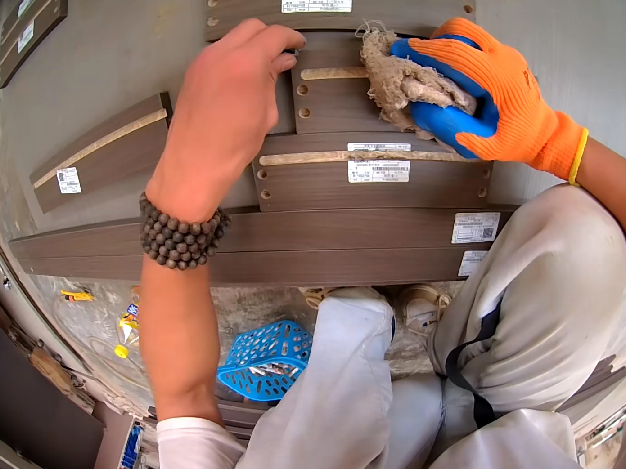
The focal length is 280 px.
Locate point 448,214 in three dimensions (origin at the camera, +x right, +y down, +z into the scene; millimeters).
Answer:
(149, -24, 278)

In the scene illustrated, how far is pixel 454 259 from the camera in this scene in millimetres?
309

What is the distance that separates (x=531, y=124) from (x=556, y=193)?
0.210ft

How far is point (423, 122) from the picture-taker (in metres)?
0.178

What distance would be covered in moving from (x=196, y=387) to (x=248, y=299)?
0.351 metres

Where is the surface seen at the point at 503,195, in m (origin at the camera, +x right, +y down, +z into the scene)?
(0.212, -0.048, 0.257)

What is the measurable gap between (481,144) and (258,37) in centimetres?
17.4

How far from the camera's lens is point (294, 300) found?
58.1cm

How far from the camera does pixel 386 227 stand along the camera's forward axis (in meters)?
0.295

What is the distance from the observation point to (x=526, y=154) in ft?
0.576

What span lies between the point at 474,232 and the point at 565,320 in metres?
0.162

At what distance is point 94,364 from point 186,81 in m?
1.522

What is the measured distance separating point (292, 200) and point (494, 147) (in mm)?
199

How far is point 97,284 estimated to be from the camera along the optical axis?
63.3 centimetres

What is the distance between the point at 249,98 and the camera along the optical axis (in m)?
0.151

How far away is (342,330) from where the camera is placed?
326mm

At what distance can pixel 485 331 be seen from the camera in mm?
211

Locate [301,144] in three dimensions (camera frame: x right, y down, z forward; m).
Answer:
(-0.012, -0.087, 0.258)
